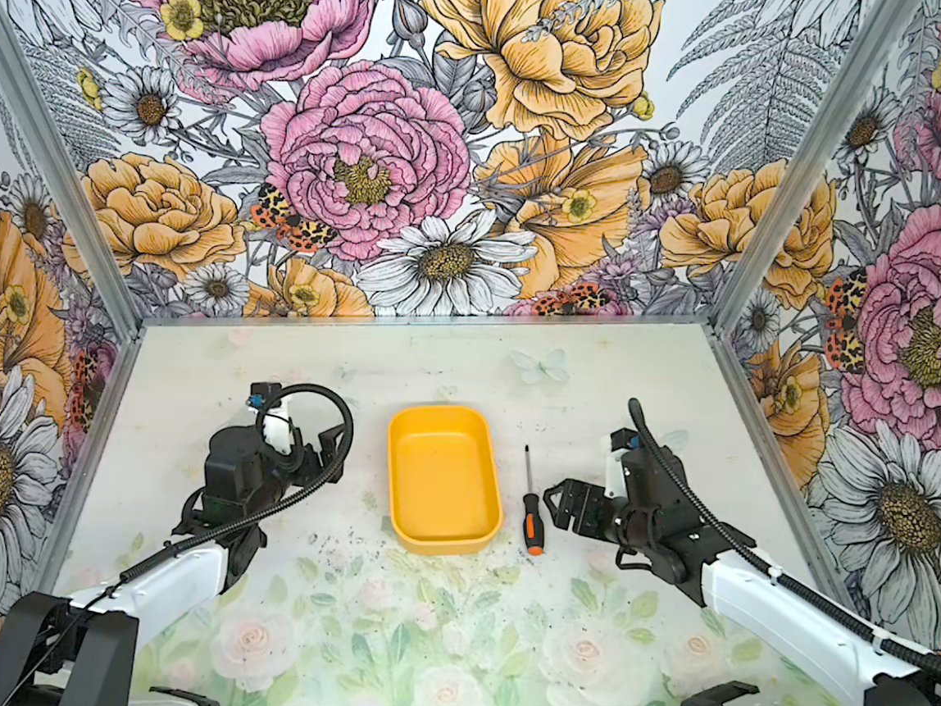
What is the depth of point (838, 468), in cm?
96.5
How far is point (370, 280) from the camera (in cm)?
120.7
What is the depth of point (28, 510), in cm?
94.2
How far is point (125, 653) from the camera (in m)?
0.451
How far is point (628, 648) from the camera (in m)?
0.844
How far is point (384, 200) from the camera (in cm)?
107.5
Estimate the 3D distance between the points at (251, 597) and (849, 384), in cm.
94.1
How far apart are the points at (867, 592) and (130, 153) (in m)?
1.301
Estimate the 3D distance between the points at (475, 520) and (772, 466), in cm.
53.2
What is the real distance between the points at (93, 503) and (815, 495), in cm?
116.3
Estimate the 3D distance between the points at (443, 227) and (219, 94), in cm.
42.2
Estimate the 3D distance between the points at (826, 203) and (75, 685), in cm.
115.9
